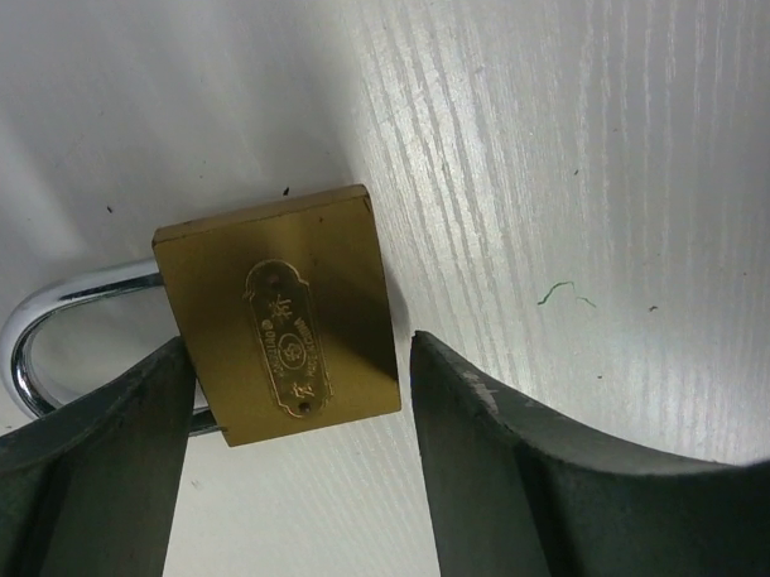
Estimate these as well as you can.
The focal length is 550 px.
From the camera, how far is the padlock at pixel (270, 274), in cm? roughly 12.5 cm
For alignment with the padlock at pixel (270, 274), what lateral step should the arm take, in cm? 0.7 cm to the left
